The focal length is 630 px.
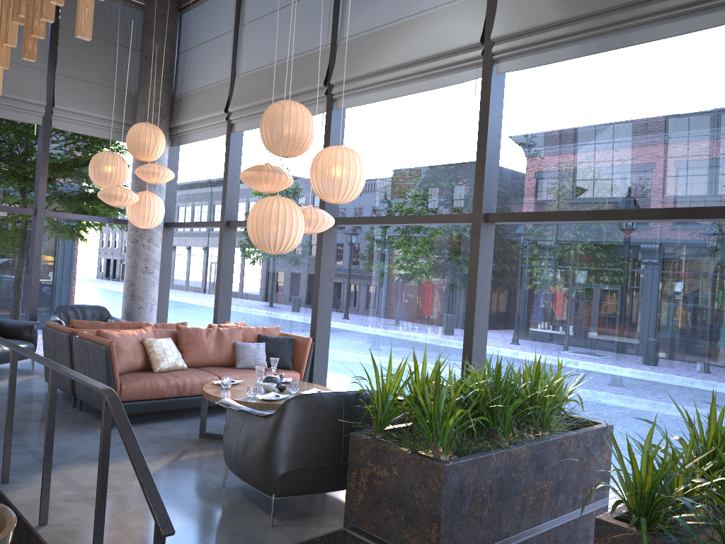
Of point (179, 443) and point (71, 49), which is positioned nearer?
point (179, 443)

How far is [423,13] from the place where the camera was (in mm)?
5873

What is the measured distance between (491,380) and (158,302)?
267 inches

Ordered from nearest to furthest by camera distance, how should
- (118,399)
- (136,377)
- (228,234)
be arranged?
(118,399) → (136,377) → (228,234)

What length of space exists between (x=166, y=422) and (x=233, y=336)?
123 cm

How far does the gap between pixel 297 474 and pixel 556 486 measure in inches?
62.3

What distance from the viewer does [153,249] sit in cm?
926

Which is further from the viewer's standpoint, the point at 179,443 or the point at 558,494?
the point at 179,443

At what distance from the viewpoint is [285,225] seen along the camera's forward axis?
4.93m

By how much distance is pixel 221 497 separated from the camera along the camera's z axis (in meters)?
3.91

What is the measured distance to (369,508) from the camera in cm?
344

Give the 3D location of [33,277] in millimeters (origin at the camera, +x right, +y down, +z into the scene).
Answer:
(-4538, 73, 8664)

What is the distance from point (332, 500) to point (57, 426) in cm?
269

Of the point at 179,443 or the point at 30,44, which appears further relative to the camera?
the point at 30,44

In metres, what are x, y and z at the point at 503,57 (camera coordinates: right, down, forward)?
(1.16, -1.77, 5.18)

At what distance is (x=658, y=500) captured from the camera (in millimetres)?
2397

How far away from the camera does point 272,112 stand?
5.14 metres

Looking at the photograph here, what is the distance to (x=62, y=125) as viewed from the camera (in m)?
8.85

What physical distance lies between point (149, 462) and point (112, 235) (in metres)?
56.7

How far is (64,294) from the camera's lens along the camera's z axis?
17.0 m

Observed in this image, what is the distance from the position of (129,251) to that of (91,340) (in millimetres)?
3925

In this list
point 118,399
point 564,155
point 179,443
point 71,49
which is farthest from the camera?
point 564,155

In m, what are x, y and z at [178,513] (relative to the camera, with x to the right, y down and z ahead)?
(-1.06, 1.39, 3.62)
